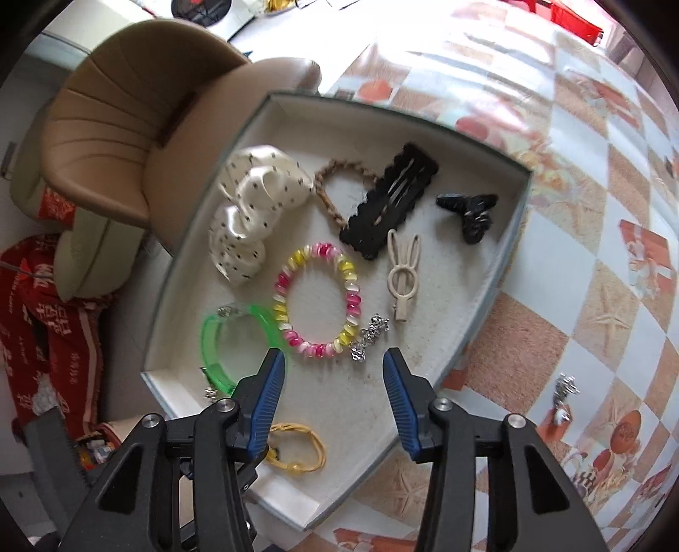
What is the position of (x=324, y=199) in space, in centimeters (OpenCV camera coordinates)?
(-0.5, -6.1, 17.0)

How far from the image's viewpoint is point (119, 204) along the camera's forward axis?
410 millimetres

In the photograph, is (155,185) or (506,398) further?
(155,185)

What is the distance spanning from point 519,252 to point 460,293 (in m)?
0.051

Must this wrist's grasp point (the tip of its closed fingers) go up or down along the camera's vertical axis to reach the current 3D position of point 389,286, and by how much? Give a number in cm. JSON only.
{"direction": "up", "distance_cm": 3.8}

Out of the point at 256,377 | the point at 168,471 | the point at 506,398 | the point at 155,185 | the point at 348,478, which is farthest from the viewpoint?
the point at 155,185

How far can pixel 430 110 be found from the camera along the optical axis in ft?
0.526

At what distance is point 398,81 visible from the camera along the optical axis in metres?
0.169

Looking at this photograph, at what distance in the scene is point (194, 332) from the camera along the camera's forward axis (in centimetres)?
21.4

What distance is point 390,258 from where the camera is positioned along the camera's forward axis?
16.0cm

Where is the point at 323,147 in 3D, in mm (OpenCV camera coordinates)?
(-7, -109, 180)

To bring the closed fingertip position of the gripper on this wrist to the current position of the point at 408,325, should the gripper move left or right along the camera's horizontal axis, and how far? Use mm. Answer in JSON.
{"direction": "right", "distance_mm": 45}

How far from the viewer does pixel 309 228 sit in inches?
7.06

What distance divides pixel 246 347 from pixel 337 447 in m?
0.102

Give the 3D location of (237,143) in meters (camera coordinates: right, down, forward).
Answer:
(-0.078, -0.119, 0.179)

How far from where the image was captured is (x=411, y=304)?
0.509ft

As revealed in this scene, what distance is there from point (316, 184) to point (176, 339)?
194 millimetres

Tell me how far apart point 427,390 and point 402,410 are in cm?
1.2

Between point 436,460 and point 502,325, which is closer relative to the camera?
point 436,460

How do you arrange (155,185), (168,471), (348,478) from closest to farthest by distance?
(168,471)
(348,478)
(155,185)

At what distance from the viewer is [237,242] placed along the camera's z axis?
156mm

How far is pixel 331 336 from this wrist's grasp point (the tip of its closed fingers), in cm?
4.1

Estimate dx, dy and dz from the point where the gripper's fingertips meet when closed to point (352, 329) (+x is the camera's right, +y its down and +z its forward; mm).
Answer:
(11, -12, 31)

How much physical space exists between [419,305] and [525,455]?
112 millimetres

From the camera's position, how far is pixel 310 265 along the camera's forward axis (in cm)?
17.7

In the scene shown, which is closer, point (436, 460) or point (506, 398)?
point (436, 460)

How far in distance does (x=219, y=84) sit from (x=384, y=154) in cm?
55.7
